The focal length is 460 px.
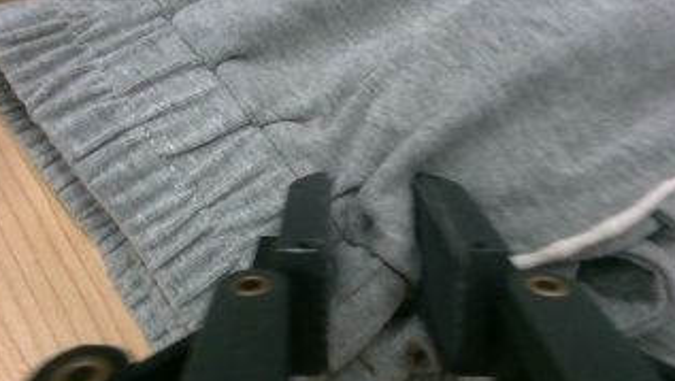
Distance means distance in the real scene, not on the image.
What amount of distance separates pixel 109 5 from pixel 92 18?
1.0 centimetres

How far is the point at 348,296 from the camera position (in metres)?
0.09

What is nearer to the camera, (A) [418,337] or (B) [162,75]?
(A) [418,337]

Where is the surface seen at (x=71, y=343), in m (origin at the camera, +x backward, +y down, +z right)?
(-0.129, 0.043, -0.075)

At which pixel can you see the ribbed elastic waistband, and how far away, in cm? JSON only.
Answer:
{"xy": [133, 156], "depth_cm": 11.3}

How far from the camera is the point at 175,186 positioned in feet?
0.36

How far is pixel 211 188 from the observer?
0.11 m

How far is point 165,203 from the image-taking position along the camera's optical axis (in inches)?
4.26

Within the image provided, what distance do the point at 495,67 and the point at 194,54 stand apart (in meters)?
0.09

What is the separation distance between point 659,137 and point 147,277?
0.397 feet

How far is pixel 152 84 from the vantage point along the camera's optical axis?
0.416 ft

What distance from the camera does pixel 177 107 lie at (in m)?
0.12

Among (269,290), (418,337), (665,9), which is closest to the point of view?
(269,290)

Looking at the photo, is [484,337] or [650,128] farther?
[650,128]

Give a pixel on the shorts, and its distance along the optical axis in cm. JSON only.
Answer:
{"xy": [478, 45], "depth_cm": 11.8}

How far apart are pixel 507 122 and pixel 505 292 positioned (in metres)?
0.05

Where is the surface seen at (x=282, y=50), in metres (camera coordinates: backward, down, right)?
(-0.135, -0.041, -0.016)

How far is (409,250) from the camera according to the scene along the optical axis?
0.10 m

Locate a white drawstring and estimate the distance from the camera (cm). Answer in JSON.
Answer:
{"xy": [646, 207], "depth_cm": 9.3}

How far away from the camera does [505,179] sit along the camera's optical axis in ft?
0.33
